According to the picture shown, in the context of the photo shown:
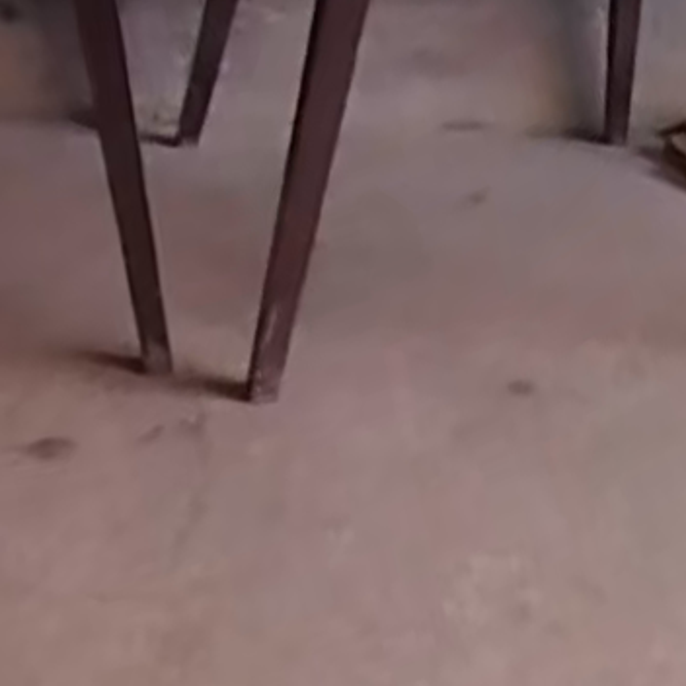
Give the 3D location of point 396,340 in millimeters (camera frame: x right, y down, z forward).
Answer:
(59, -3, 1507)

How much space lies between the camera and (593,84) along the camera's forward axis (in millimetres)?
2186

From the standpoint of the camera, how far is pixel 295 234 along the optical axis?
1302 mm

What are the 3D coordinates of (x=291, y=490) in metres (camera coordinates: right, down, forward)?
(-0.045, 0.130, 1.243)

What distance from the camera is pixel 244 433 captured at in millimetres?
1318

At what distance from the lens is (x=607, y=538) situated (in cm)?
122.2

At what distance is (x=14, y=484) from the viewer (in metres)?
1.225

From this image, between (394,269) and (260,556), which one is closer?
(260,556)

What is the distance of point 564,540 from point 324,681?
0.927ft

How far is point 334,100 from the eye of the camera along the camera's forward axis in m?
1.355

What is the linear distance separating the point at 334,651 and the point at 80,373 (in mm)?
437

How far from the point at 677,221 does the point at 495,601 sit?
2.765 feet

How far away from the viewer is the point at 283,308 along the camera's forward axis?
132.7 centimetres

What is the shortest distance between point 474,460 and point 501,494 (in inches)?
2.40

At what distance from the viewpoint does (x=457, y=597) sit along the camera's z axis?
1.140m

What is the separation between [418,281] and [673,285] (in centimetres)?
33.0

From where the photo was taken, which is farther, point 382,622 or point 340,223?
point 340,223

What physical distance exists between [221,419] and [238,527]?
16.6 cm

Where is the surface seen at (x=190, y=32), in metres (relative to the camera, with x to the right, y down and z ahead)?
(-0.232, -0.471, 2.070)

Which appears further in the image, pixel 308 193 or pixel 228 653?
pixel 308 193

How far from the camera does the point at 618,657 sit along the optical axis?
1.097 meters

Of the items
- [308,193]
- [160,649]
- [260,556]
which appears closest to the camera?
[160,649]

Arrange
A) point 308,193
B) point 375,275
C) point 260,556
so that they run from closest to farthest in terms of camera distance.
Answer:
point 260,556 < point 308,193 < point 375,275
